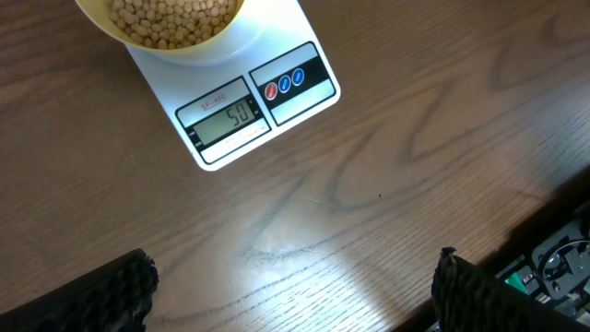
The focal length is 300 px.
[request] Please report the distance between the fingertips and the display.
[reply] around 199 millimetres
